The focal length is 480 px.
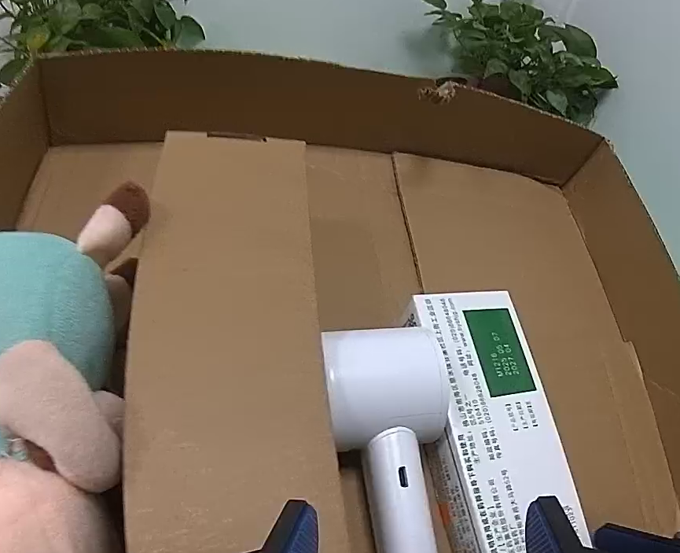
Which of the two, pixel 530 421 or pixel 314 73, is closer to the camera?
pixel 530 421

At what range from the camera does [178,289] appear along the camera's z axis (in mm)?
193

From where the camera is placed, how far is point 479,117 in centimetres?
35.5

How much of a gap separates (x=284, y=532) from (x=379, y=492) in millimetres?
109

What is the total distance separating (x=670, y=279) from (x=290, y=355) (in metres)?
0.277

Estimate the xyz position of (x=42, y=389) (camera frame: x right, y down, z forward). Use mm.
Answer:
(-96, 29, 130)

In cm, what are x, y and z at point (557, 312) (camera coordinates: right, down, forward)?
(15.6, 2.2, 32.3)

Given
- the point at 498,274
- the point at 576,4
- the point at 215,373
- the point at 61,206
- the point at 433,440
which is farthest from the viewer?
the point at 576,4

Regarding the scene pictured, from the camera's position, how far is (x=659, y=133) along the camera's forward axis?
0.736 m

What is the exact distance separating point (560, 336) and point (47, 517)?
31.6 cm

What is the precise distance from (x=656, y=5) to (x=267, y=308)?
3.315ft

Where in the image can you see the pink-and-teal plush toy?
[4,433]

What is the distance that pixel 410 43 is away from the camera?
3.496 feet

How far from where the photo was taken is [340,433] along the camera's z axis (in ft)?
0.651

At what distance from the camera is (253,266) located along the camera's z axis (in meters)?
0.209

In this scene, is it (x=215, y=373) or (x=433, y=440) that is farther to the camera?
(x=433, y=440)

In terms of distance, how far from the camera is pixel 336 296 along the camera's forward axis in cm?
28.7

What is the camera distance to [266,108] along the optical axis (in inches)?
13.05
